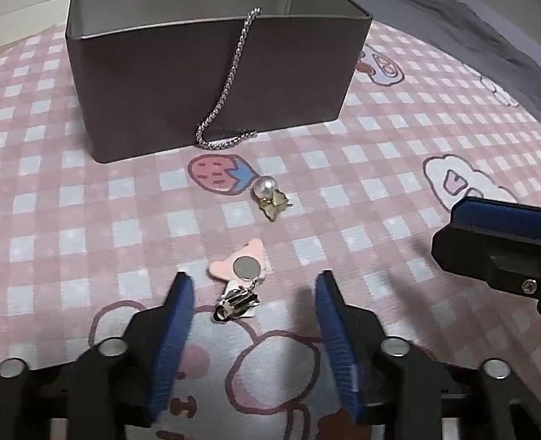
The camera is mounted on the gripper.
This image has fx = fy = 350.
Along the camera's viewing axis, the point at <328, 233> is 15.5 cm out.
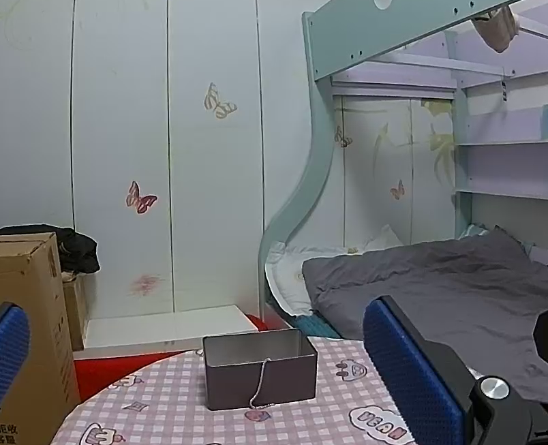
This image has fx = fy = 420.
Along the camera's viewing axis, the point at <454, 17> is 93.7 cm out.
